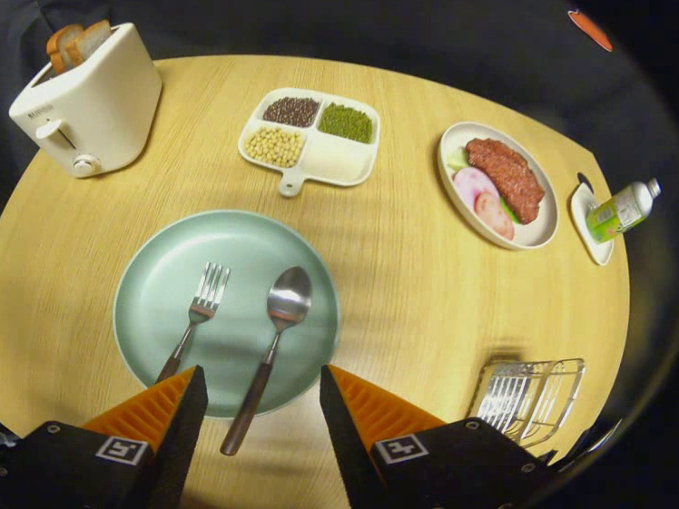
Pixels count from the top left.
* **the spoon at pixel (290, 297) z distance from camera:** 27.1 cm
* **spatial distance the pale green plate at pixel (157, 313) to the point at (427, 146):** 41.5 cm
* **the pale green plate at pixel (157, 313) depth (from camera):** 24.6 cm
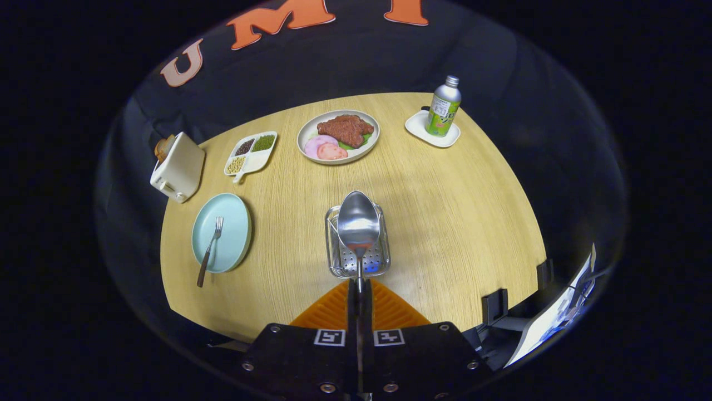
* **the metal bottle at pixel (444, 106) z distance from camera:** 30.6 cm
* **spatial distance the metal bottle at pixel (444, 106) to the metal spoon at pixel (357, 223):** 35.6 cm
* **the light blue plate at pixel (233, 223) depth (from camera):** 34.4 cm
